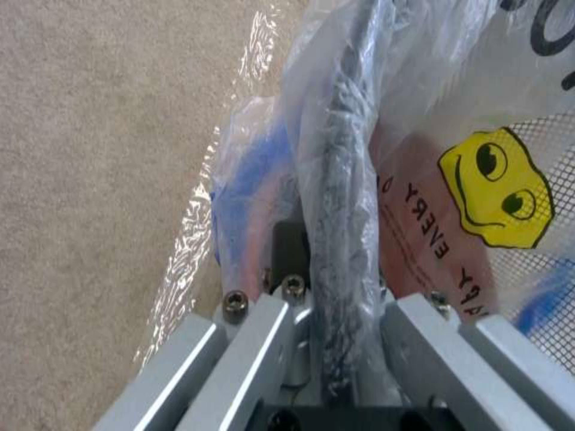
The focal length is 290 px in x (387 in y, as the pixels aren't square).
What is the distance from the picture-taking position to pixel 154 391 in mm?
68

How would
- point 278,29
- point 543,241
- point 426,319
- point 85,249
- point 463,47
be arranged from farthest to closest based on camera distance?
point 278,29 > point 85,249 > point 543,241 > point 463,47 > point 426,319

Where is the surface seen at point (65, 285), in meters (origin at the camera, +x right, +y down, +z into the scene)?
(-0.235, 0.056, 0.309)

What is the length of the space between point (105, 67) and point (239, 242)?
12.43 inches

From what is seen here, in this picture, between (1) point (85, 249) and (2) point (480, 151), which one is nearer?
(2) point (480, 151)

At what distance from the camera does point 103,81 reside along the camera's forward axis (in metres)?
0.35

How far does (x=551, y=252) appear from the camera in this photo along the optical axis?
0.18m

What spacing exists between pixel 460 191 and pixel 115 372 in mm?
346

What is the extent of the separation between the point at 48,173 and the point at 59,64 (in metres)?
0.10

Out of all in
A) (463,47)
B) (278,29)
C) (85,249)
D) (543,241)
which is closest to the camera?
(463,47)

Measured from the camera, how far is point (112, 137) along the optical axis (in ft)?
1.13

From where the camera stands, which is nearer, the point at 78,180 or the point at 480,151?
the point at 480,151

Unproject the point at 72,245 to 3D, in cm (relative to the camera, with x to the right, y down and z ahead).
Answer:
(-23.3, 2.5, 31.7)

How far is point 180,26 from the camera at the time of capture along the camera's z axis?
1.274 ft

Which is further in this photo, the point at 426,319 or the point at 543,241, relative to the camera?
the point at 543,241

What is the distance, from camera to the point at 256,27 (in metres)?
0.42

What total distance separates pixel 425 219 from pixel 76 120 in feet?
1.24

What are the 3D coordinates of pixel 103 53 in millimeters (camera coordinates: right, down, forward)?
(-225, -147, 357)

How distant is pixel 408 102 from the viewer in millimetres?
152

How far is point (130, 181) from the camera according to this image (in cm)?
34.1

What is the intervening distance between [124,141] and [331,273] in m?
0.34

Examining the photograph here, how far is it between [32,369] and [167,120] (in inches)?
9.41

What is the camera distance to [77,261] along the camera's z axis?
315 mm
